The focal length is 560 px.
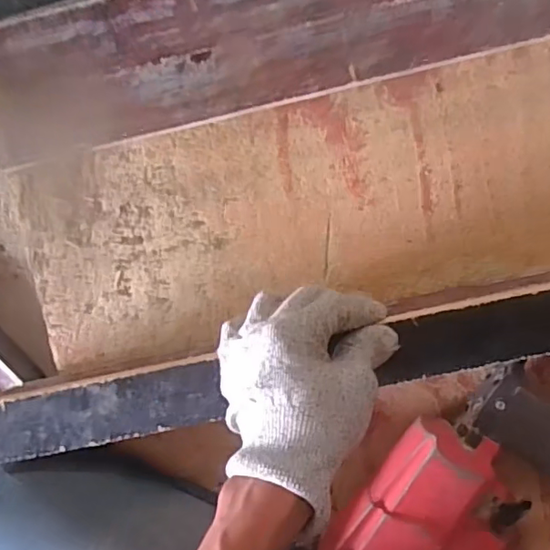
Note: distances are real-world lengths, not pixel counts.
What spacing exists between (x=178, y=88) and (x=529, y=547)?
0.467 meters

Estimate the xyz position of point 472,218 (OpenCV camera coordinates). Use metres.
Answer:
(0.154, -0.044, 0.419)

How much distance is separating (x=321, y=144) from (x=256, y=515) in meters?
0.269

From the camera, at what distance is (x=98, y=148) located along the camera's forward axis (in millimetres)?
466

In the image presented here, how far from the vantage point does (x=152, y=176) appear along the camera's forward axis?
46.5 cm

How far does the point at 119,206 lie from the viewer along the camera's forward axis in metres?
0.474

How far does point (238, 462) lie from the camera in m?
0.336

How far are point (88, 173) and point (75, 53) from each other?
9.0 centimetres

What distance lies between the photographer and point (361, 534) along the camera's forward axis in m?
0.398

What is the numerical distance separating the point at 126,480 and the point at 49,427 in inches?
2.77

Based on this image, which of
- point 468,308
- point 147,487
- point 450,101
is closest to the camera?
point 468,308

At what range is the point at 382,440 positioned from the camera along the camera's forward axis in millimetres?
449

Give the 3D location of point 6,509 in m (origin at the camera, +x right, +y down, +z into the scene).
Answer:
(-0.202, 0.180, 0.459)

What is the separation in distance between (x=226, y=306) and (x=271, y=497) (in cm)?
18.8

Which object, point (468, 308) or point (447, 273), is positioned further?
point (447, 273)

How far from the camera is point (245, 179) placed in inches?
17.69

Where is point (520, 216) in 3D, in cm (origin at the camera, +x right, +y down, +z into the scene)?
(19.0, -4.6, 41.2)

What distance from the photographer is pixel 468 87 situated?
0.407 m

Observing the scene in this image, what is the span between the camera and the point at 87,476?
45.4cm

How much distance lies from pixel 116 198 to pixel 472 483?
35.0 centimetres

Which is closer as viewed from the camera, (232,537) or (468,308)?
(232,537)

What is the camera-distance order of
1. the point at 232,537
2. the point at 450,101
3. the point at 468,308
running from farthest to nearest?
the point at 450,101 → the point at 468,308 → the point at 232,537

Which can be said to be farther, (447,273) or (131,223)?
(131,223)
